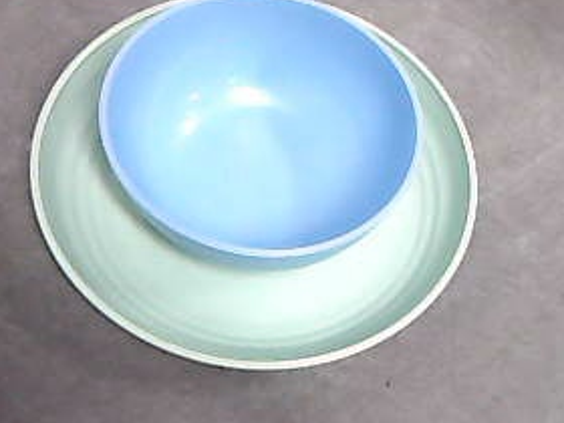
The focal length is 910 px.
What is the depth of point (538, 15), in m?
0.53
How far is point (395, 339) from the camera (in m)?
0.42
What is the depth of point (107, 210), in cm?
41.6
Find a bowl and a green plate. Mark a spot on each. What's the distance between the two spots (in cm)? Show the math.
Bowl: pixel (260, 121), depth ≈ 44.6 cm
Green plate: pixel (214, 313), depth ≈ 39.6 cm
Gap in the image plane ≈ 9.0 cm
Depth gap = 44.6 − 39.6 = 5.0 cm
Distance = √(gap in the image plane² + depth gap²) = √(9.0² + 5.0²) = 10.3 cm
